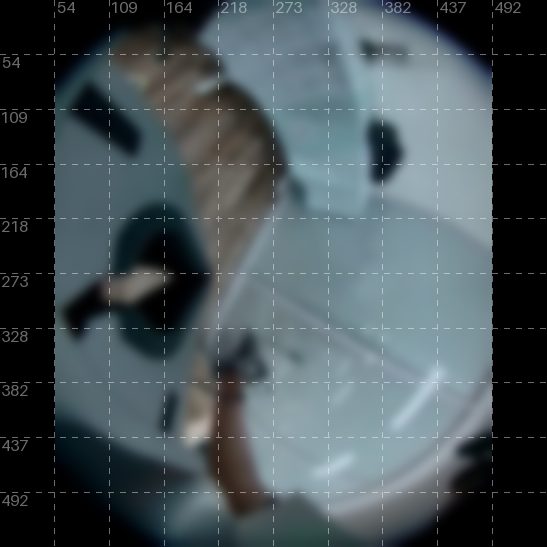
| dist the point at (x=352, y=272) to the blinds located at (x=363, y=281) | 0.093m |
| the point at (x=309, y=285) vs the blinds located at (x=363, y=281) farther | The point at (x=309, y=285) |
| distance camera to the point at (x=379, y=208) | 0.747m |
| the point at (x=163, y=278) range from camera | 0.708m |
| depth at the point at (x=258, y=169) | 0.841m |
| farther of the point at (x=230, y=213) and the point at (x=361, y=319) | The point at (x=230, y=213) |
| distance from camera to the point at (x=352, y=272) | 0.767m |
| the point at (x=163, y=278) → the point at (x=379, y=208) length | 1.611m |
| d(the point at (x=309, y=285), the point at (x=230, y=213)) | 0.770m |
